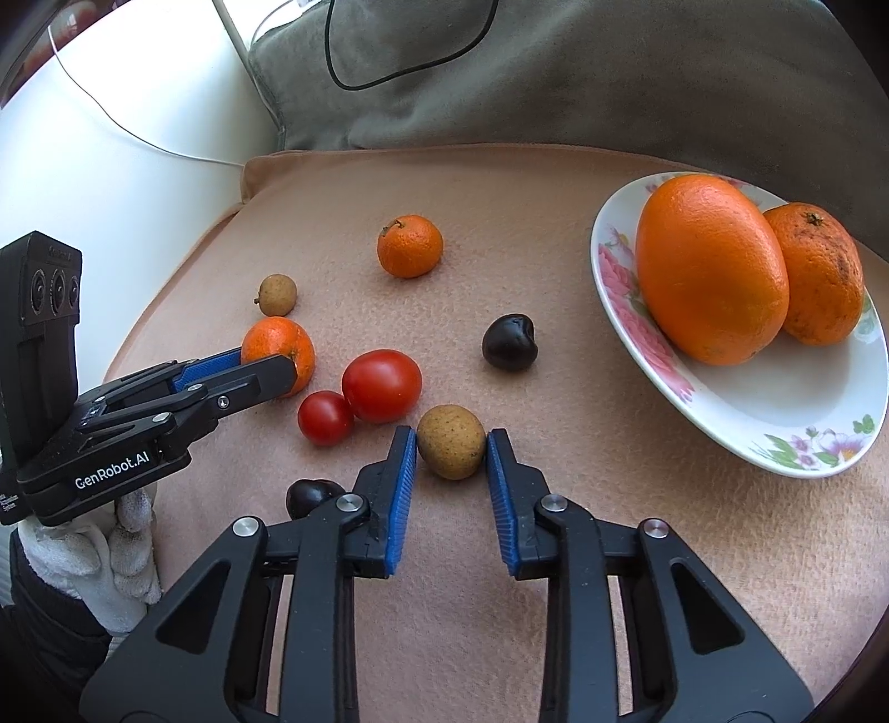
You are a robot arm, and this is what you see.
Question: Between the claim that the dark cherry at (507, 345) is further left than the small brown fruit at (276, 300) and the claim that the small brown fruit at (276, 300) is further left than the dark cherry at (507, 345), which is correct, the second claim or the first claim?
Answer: the second claim

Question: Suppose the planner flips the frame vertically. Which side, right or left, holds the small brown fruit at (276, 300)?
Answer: left

